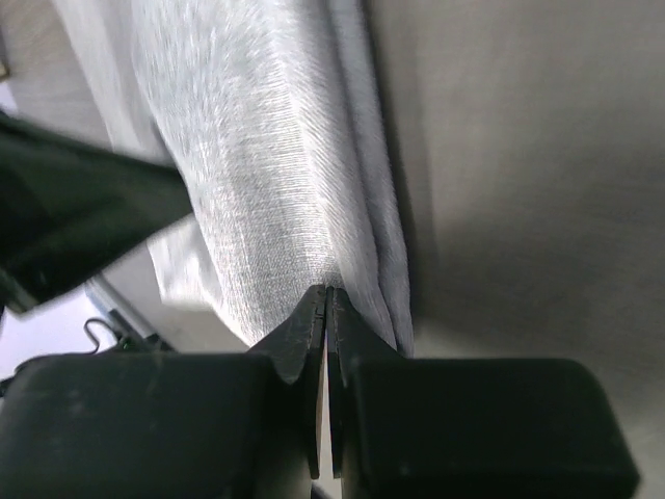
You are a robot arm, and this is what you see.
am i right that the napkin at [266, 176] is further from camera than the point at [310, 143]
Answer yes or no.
yes
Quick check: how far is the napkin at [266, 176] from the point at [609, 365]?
12cm
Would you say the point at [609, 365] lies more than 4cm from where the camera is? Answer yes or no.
yes
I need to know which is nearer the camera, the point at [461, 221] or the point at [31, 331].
the point at [461, 221]
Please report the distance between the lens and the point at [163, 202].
18cm
